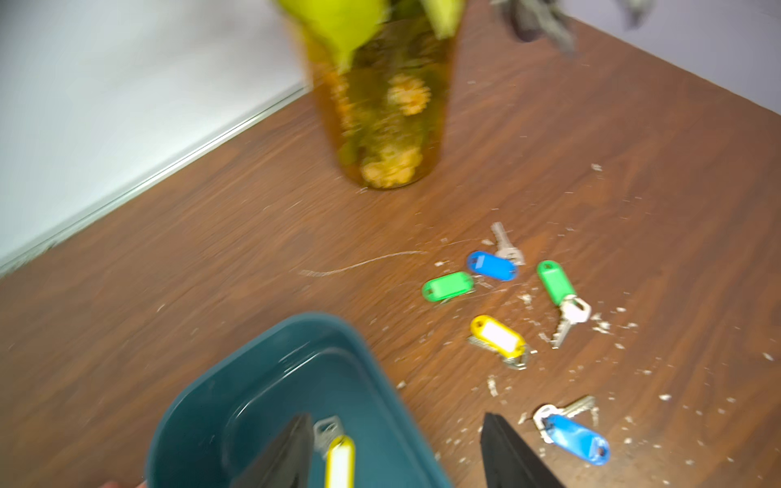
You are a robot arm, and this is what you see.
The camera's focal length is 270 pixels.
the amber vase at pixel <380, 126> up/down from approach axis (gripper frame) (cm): 7.9 up
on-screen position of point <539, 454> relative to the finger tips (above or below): below
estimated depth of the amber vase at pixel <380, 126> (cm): 26.6
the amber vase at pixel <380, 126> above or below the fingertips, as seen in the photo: above
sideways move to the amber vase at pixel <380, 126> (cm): 1.0 to the left
